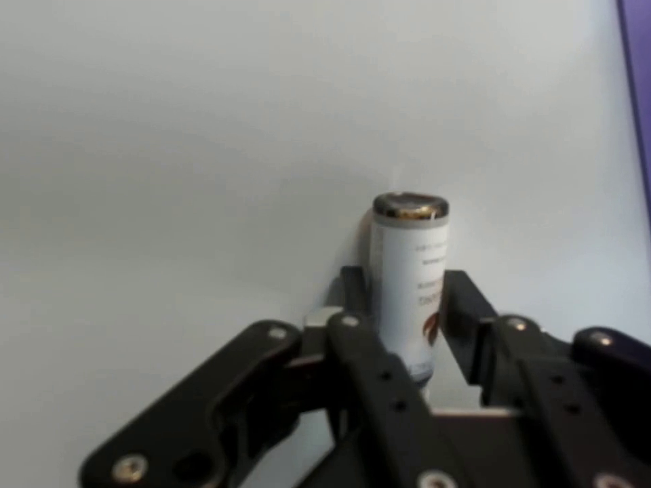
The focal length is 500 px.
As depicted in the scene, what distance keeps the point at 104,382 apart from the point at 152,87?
0.109 metres

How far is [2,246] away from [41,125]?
0.044m

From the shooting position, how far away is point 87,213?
16.3 centimetres

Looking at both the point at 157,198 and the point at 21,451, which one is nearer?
the point at 157,198

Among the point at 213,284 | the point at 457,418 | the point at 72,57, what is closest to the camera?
the point at 457,418

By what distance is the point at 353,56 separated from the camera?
0.497 feet

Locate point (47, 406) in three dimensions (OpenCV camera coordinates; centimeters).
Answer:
(-10.5, 6.2, 18.6)

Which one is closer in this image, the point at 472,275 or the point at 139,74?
the point at 139,74

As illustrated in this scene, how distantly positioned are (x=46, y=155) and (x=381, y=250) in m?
0.110

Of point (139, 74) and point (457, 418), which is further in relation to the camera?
point (139, 74)

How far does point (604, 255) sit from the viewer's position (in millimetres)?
176

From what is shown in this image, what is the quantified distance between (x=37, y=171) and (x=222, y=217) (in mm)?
60

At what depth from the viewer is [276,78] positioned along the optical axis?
0.152 meters

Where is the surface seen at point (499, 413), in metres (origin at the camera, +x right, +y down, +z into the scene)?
(0.034, 0.033, 0.098)

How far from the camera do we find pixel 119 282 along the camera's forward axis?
0.171 metres

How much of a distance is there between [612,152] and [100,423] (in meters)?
0.208

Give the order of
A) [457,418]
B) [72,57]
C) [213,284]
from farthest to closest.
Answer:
[213,284], [72,57], [457,418]

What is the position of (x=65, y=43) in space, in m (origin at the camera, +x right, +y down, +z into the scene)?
(-0.077, -0.060, 0.147)

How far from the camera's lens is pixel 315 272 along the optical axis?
17.3 centimetres

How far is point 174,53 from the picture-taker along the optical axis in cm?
14.9

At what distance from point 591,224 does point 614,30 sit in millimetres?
61

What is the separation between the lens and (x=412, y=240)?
14.6 cm

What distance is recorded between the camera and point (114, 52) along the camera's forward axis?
148 millimetres
